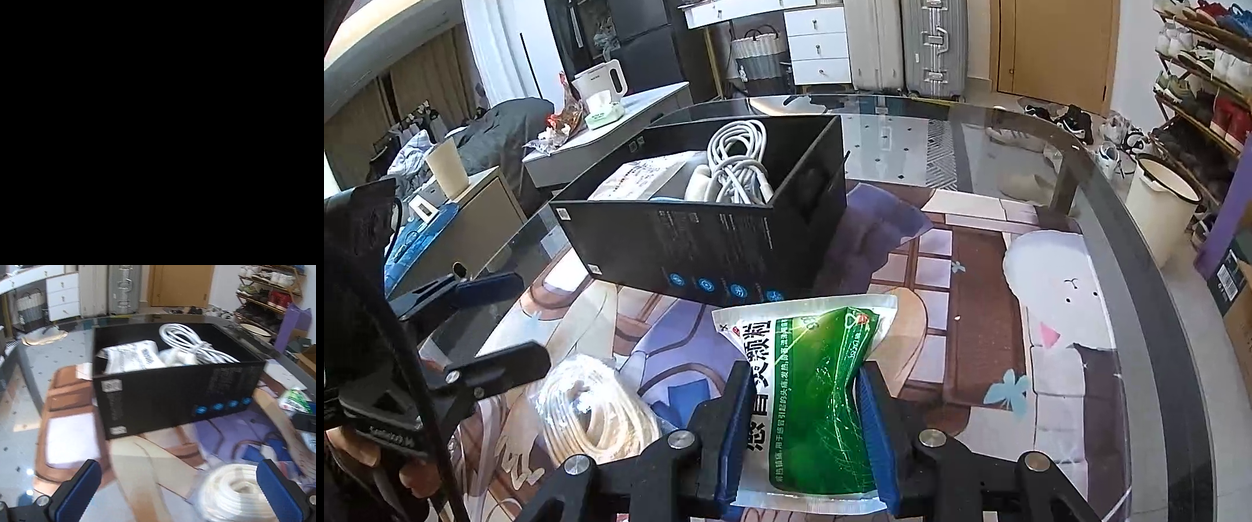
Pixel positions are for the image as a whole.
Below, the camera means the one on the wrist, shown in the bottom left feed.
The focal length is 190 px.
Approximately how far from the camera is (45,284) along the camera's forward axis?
1.426 metres

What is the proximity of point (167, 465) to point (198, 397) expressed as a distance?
7.1cm

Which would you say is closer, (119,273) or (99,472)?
(99,472)

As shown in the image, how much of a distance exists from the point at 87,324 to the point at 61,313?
1.608 m

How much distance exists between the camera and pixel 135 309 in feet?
6.164

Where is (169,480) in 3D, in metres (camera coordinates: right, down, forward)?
(0.009, 0.074, 0.146)

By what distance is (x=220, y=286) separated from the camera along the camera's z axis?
2200 mm

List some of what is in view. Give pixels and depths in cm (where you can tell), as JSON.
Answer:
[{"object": "white cable", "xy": [189, 345]}, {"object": "white packet", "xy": [132, 357], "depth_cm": 19.3}, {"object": "shoe rack", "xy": [267, 285], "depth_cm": 122.4}, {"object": "white cord coil", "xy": [228, 496]}]

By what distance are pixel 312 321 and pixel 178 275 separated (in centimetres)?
179.4

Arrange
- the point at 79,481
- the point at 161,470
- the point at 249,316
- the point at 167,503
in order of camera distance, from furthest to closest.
the point at 249,316 → the point at 161,470 → the point at 167,503 → the point at 79,481

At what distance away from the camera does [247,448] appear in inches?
6.88

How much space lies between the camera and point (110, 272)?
5.059ft

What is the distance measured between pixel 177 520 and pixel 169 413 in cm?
9.8

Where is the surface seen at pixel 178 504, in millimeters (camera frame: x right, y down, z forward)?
(14, 89, 129)

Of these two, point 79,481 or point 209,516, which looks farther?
point 209,516

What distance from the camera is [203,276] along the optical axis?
2244 millimetres

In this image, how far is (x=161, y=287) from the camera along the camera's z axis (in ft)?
7.292

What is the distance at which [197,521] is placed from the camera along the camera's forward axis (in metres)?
0.117
